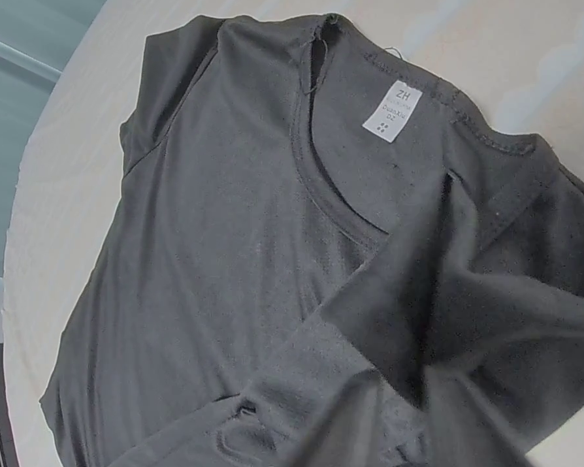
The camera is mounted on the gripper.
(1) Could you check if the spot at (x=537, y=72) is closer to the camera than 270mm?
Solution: yes
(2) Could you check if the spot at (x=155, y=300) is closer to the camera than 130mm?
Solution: no
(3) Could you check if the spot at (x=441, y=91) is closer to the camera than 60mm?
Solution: no
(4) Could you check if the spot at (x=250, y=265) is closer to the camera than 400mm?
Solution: yes
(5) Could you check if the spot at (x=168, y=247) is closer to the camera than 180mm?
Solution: no
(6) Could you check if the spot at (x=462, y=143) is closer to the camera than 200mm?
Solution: yes
